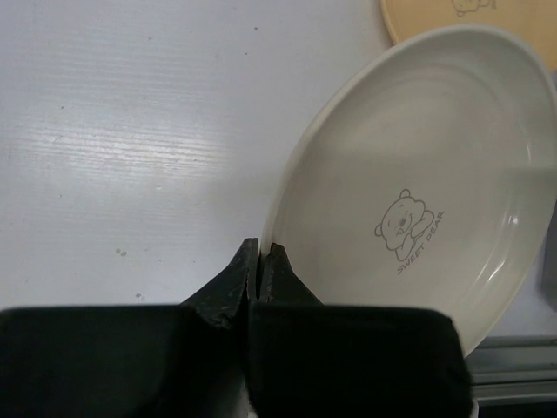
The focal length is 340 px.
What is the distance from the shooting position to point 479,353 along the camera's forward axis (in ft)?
1.169

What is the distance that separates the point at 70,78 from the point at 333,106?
0.791 feet

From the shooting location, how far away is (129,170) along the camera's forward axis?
0.936ft

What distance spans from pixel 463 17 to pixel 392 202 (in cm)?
24.7

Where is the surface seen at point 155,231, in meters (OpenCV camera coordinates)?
(-0.106, 0.016, 0.294)

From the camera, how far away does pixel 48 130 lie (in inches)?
10.74

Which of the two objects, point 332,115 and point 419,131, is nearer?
point 332,115

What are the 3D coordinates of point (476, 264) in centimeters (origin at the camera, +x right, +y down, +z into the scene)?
(12.7, 3.3, 21.8)

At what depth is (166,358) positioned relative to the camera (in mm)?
34

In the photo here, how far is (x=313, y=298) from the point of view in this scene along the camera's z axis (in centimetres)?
8.5

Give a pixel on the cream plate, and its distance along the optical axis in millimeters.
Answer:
(409, 200), 182 millimeters

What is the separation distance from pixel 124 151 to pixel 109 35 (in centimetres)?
9.3

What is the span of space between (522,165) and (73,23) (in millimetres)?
335

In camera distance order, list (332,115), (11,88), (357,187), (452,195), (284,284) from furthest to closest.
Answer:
(11,88) → (452,195) → (357,187) → (332,115) → (284,284)

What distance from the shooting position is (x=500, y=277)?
0.718 ft

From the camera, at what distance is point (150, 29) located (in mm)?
276

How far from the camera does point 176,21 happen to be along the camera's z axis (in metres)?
0.278

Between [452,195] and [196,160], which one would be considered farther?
[196,160]

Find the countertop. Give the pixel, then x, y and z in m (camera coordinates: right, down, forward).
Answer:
[130, 131], at (-0.122, -0.067, 0.282)
